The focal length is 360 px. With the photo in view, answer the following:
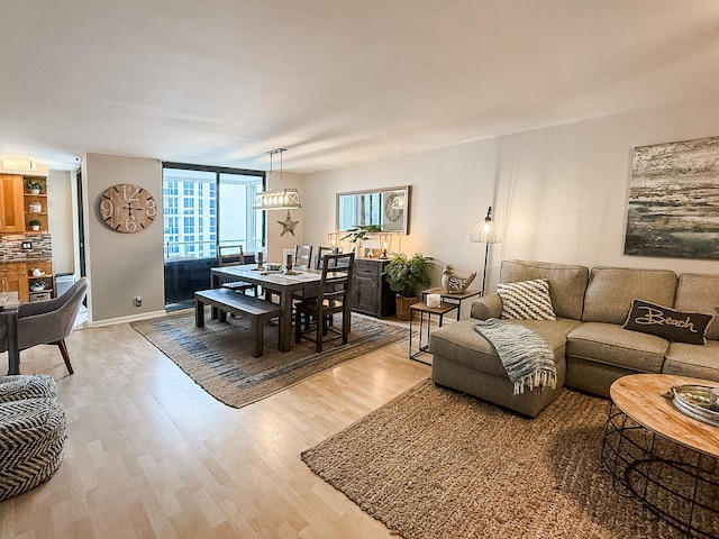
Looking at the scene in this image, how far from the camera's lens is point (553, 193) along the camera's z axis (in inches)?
148

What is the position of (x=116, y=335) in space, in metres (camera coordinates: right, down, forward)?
(-2.91, 0.79, 4.32)

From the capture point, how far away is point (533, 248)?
3.95 meters

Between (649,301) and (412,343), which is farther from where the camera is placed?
(412,343)

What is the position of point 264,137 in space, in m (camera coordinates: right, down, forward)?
(-1.04, -1.45, 3.97)

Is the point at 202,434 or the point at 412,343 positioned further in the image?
the point at 412,343

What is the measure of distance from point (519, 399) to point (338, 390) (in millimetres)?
1362

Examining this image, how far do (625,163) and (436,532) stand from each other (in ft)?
11.3

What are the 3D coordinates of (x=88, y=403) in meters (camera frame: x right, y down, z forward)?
(-2.02, 1.00, 2.70)

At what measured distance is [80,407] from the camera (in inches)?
104

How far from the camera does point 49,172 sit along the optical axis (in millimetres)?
6754

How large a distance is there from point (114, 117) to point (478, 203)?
383 centimetres

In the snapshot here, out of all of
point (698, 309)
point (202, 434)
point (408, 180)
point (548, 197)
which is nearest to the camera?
point (202, 434)

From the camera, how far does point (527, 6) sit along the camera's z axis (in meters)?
1.62

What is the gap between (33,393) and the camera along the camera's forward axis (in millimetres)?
2188

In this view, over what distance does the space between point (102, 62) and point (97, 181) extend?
3.12 meters

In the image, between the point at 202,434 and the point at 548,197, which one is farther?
the point at 548,197

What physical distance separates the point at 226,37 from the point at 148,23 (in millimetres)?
347

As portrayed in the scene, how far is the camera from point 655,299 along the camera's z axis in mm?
3020

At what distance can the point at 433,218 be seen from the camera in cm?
487

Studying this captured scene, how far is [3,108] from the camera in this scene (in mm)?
2912

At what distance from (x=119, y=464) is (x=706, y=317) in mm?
4063

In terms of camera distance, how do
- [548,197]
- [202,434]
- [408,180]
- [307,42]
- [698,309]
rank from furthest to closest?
[408,180] > [548,197] > [698,309] > [202,434] > [307,42]
